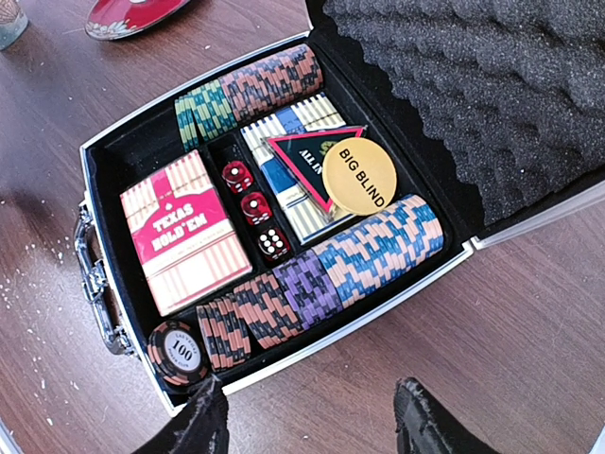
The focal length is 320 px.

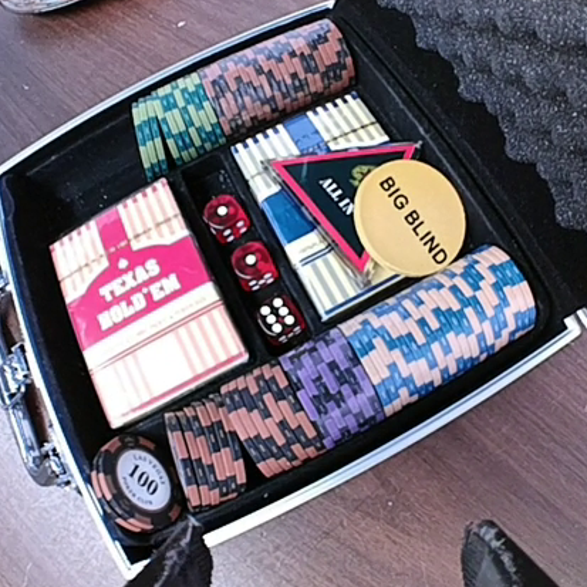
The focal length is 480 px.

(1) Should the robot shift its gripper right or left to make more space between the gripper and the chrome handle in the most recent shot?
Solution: right
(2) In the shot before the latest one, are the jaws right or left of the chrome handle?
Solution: right
